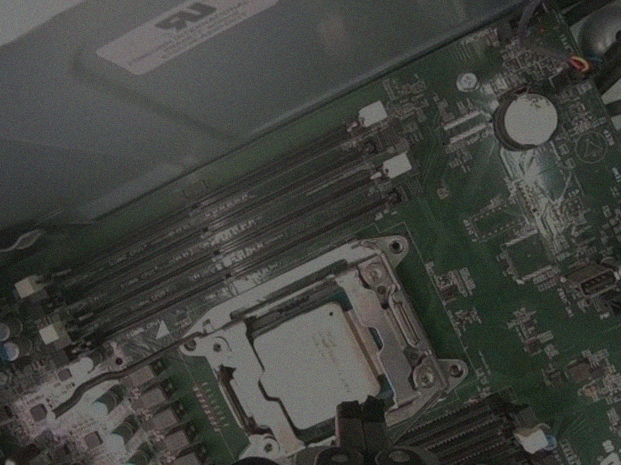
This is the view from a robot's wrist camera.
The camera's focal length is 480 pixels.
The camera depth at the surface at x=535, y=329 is nineteen centimetres.
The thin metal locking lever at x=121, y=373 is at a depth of twenty centimetres.
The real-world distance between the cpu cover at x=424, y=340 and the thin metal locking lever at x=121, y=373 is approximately twelve centimetres.
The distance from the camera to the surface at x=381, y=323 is nineteen centimetres.
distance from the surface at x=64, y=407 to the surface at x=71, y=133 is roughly fifteen centimetres
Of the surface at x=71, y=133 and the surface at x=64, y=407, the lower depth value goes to the surface at x=71, y=133.
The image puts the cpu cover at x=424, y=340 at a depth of nineteen centimetres.
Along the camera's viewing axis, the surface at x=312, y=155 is nineteen centimetres out.
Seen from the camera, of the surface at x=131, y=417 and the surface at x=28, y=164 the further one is the surface at x=131, y=417.
